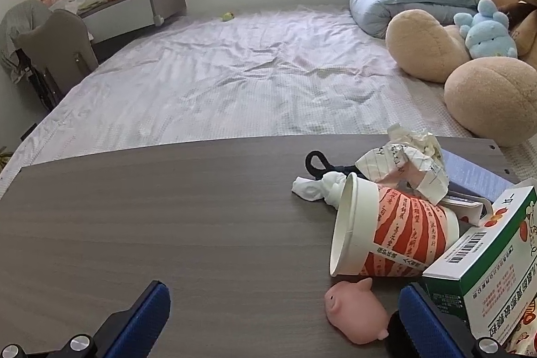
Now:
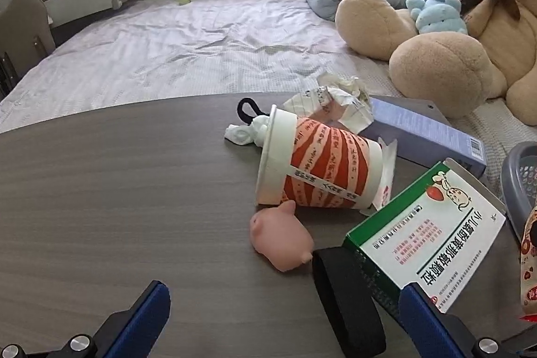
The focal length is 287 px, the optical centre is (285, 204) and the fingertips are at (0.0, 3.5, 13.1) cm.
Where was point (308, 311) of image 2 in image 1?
out of view
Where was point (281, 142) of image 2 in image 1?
[365, 218]
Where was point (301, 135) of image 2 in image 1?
[384, 210]
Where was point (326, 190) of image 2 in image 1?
[405, 264]
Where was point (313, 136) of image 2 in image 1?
[396, 211]
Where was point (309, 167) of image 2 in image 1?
[392, 243]
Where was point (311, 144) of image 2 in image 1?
[394, 220]
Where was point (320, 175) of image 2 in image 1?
[401, 251]
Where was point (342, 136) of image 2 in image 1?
[422, 208]
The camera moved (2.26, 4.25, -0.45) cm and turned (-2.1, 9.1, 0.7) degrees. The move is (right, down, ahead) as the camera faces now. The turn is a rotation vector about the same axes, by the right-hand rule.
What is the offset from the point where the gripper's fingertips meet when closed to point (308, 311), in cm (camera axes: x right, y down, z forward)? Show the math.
In image 1: out of view, so can't triangulate
Estimated depth ≈ 17.0 cm
Right of the camera ≈ 1.5 cm
Down from the camera ≈ 6.7 cm
Offset = (right, down, depth) - fingertips = (1.5, 6.7, 17.0) - (0.0, 3.5, 13.1) = (1.5, 3.2, 3.9) cm
Between the fingers? no
